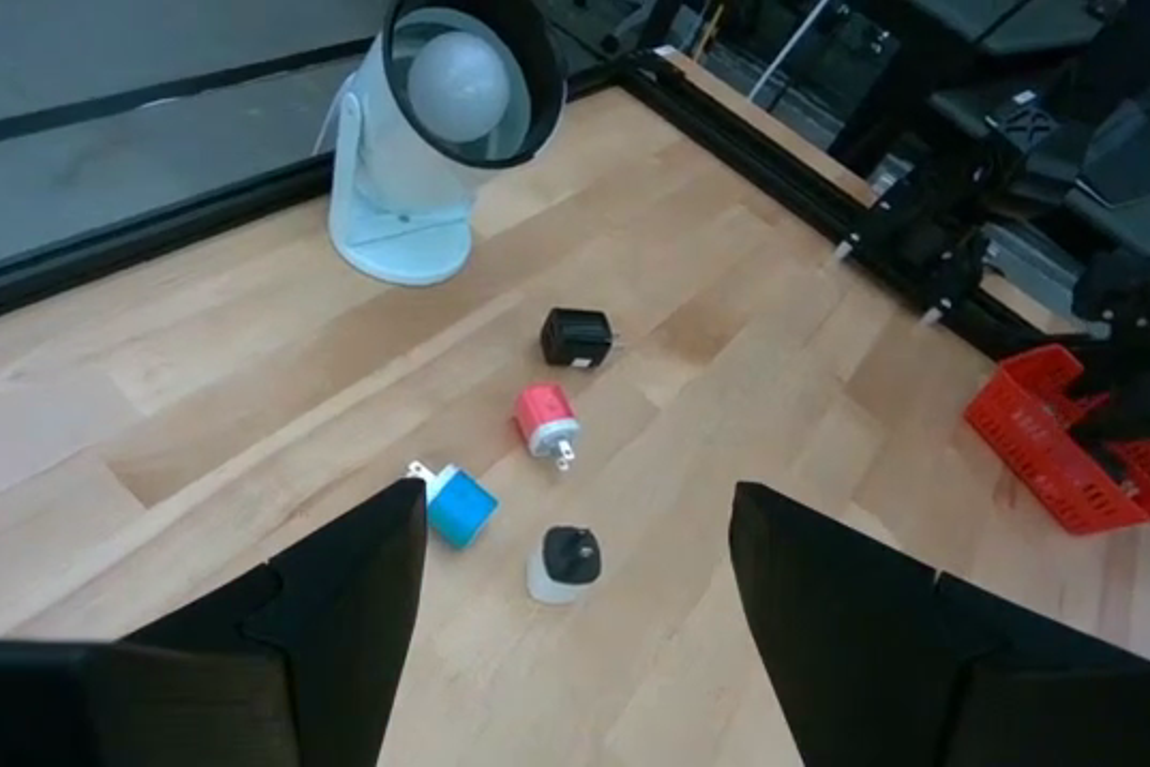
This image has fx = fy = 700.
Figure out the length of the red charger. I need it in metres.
0.055 m.
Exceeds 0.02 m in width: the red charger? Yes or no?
Yes.
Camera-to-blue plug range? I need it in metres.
0.361 m.
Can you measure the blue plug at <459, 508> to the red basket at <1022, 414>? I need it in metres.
0.503 m.
